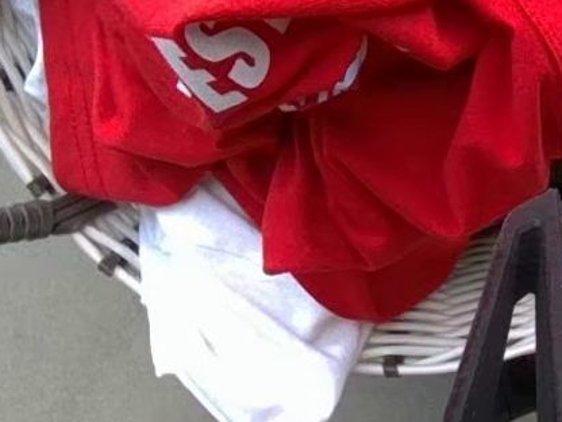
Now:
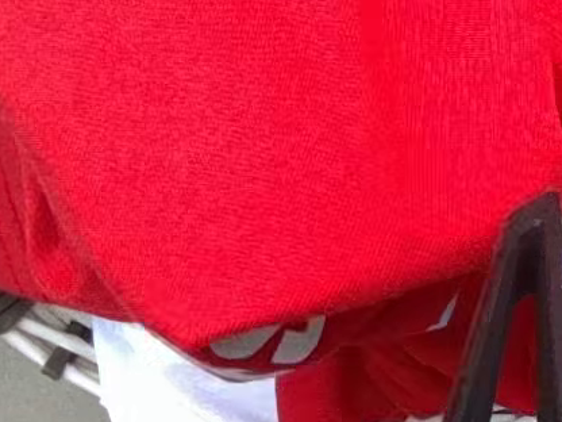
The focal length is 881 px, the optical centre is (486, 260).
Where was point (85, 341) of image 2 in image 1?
[133, 250]
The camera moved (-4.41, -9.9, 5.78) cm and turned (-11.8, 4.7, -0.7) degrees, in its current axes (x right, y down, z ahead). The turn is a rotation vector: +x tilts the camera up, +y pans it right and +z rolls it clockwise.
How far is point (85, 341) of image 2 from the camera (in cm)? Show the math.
Match in image 1: (133, 250)
Lens distortion: small
Without the rotation = (133, 250) rotated by (11.8, -4.7, 0.7) degrees = (37, 56)
Disparity in y = 56 - 341 = -285 px
Pixels from centre = 56 - 260 = -204 px
Depth = (focal length × move down - pixels from centre × move ahead) / disparity = (881 × (-9.9) - (-204) × 5.78) / (-285) = (-8721.9 - (-1179.12)) / (-285) = -7542.78 / (-285) = 26.5 cm
